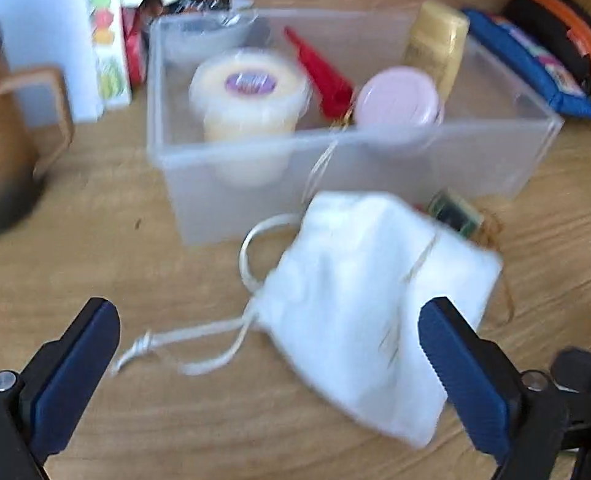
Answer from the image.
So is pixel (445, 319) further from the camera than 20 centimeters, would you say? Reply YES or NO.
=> NO
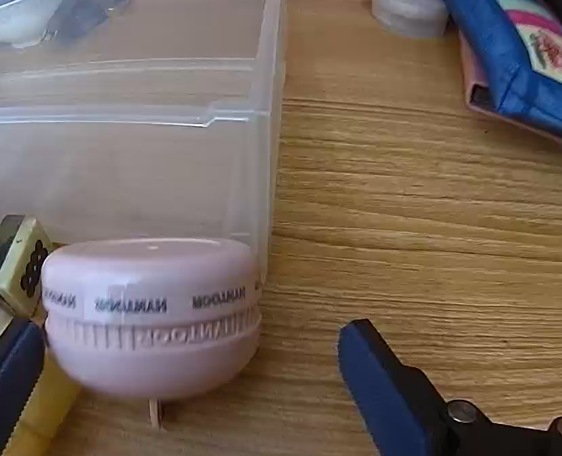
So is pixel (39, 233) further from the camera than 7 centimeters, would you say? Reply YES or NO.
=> YES
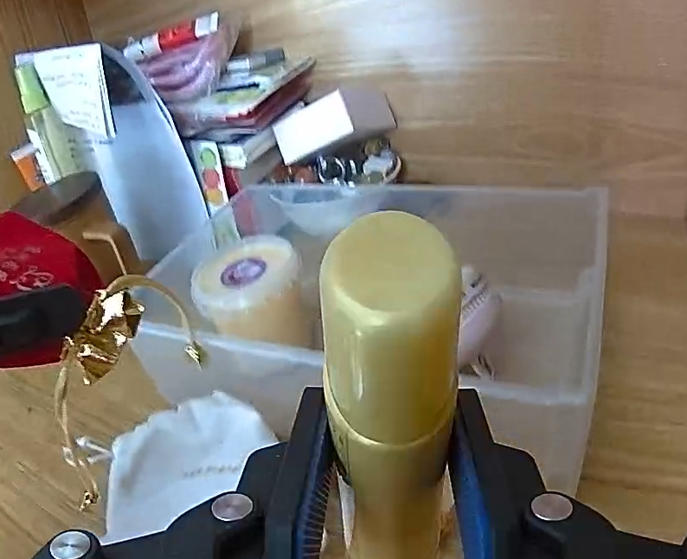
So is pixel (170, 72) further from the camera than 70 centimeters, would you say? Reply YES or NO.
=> NO
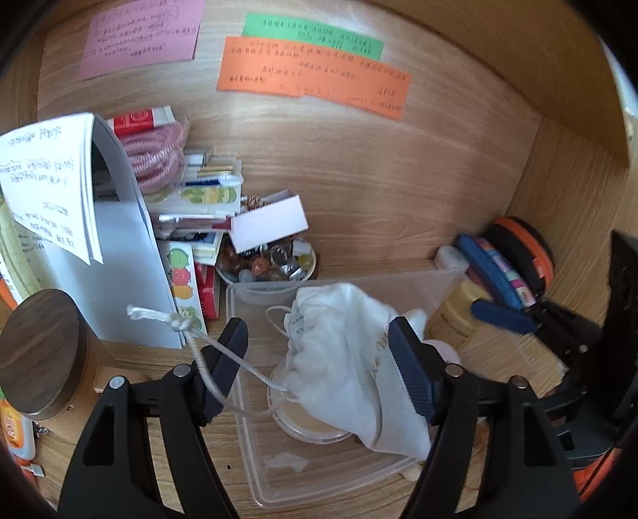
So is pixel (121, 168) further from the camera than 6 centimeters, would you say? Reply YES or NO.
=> YES
